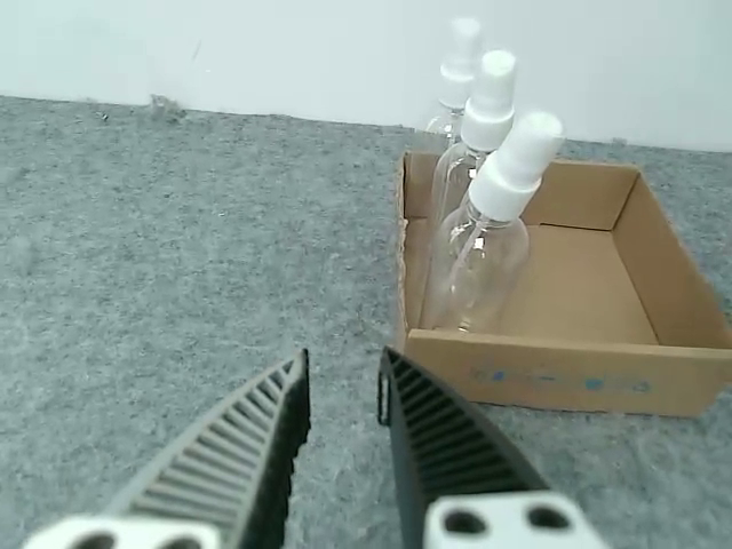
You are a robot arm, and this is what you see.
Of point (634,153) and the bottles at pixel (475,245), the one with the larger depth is point (634,153).
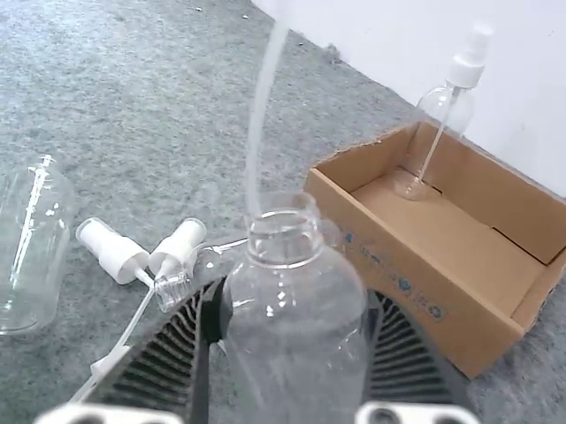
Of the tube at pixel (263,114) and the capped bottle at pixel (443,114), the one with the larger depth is the tube.
